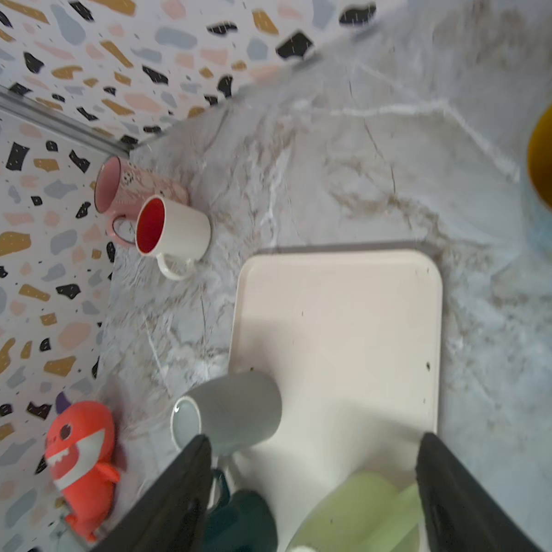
If we only count the gripper's forward direction, how far is the teal mug from the fingertips, in centimetres? Return JSON.
=> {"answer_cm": 12.0}
Measure the sideways offset of the teal mug from the jaws. Give it in centimetres. Return JSON. Positive means right.
=> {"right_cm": -8.2}
on the wrist cam picture how far up or down is the teal mug from where the fingers aim
Give it in centimetres. Return JSON. Positive means up.
=> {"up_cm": -28.7}
